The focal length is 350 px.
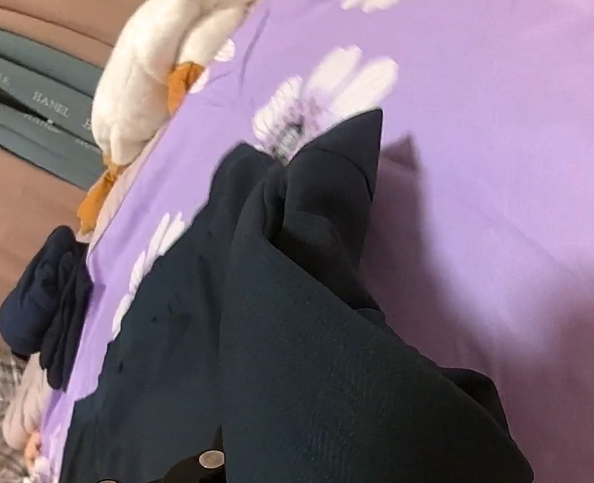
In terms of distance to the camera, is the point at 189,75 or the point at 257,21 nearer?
the point at 257,21

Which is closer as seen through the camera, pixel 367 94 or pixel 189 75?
pixel 367 94

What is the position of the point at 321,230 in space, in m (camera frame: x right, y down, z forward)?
(0.009, -0.004, 0.133)

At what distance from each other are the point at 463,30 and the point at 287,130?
0.18 meters

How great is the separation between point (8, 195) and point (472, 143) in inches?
61.15

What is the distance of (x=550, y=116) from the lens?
126 millimetres

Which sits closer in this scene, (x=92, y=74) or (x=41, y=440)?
(x=41, y=440)

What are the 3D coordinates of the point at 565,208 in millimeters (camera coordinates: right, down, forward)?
(103, -18, 106)

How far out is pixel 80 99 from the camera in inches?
41.45

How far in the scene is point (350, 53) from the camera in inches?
12.20

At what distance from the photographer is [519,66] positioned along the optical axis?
150 millimetres

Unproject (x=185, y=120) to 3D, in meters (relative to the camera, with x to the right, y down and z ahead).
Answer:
(-0.192, -0.220, 0.576)

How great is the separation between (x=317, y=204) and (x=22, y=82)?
4.607ft

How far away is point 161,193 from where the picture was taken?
0.59 metres

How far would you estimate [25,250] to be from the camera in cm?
120.3

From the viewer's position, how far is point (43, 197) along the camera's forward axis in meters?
1.15

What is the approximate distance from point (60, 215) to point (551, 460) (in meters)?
1.57

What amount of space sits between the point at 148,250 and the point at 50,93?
3.331 ft

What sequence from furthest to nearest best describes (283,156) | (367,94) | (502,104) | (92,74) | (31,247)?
(31,247), (92,74), (283,156), (367,94), (502,104)

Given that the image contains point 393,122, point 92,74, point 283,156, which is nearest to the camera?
point 393,122

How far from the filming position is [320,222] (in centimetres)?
13.6

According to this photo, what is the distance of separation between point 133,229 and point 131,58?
0.35 meters

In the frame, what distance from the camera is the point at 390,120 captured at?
0.695ft
